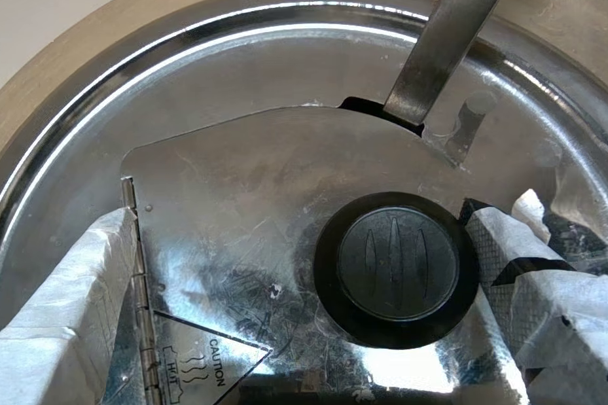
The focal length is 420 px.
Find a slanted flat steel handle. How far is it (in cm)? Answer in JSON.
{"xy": [433, 59], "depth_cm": 13.0}
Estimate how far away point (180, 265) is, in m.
0.13
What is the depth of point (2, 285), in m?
0.15
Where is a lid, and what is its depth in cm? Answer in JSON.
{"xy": [249, 216], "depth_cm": 13.7}
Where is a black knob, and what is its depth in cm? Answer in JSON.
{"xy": [396, 269], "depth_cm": 11.0}
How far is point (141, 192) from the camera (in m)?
0.15
